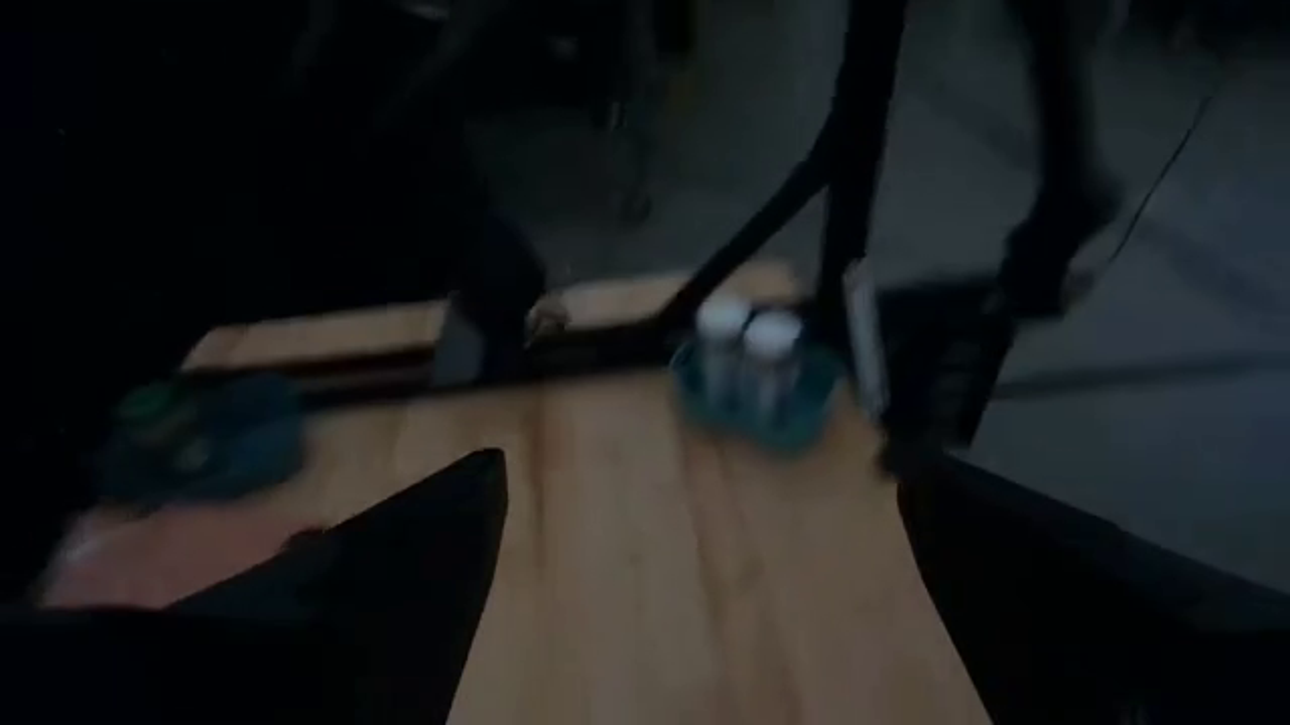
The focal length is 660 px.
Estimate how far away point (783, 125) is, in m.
3.260
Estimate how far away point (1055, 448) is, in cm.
177.5
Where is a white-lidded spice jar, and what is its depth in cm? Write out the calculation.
Position in the image: (722, 313)
Edge pixels: (709, 402), (726, 297)
Size in the image = √((726 − 709)² + (402 − 297)²) = 106 px
True size ≈ 10.4 cm
Depth = focal length × true size ÷ size in the image = 660 × 10.4 ÷ 106 = 64.8 cm
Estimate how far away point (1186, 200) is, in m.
2.790
